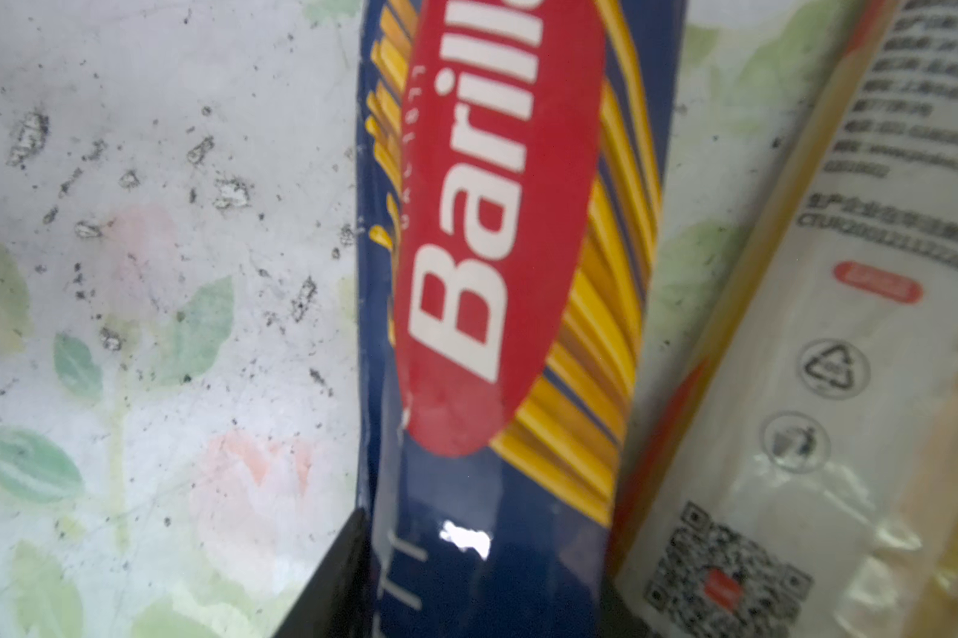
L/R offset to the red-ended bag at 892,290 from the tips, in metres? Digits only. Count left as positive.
-0.08
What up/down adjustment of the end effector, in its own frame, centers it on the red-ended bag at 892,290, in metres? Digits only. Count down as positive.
-0.05
